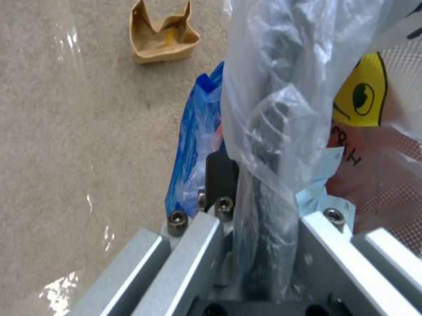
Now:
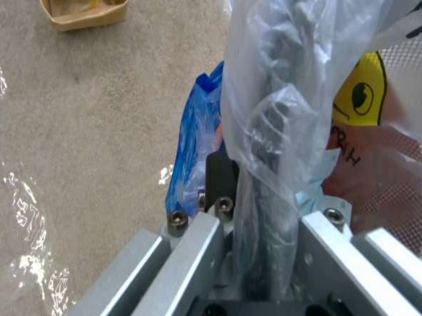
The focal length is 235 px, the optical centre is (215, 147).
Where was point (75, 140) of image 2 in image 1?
[145, 161]
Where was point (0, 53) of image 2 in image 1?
[90, 78]
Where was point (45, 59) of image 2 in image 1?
[124, 86]
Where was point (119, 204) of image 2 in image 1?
hidden
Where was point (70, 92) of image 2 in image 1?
[142, 117]
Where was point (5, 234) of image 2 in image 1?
[83, 239]
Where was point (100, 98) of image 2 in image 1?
[167, 125]
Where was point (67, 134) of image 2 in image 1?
[138, 155]
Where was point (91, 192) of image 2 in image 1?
[156, 211]
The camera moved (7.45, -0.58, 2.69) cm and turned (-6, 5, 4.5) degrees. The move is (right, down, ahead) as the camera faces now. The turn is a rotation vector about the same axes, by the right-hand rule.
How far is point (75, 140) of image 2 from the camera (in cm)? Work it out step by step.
Same point in image 1: (145, 161)
Lens distortion: small
Corrected for the turn = (145, 161) rotated by (6, -5, -4.5) degrees = (123, 143)
Shift in x = 123 - 75 = 48 px
Pixels from centre = 123 - 215 = -92 px
Depth = (focal length * move right - pixels from centre * move ahead) / shift = (235 * 7.45 - (-92) * 2.69) / 48 = (1750.75 - (-247.48)) / 48 = 1998.23 / 48 = 41.6 cm
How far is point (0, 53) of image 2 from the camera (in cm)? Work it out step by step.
Same point in image 1: (90, 78)
Lens distortion: small, but non-square pixels can throw off triangulation
Depth ~ 40.3 cm
